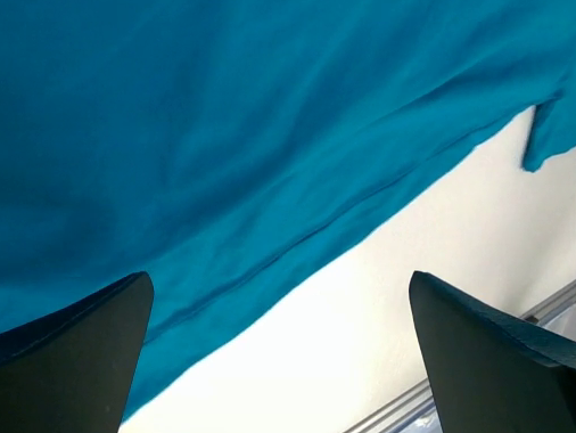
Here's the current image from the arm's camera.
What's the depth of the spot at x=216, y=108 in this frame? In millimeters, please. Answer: 163 mm.
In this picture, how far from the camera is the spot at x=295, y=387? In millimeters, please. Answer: 299 mm.
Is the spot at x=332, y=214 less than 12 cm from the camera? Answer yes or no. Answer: No.
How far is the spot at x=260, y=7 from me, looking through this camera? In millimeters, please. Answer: 154 mm.
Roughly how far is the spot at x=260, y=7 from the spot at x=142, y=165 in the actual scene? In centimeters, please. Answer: 6.8 cm.
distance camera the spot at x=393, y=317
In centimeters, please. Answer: 33.9 cm.
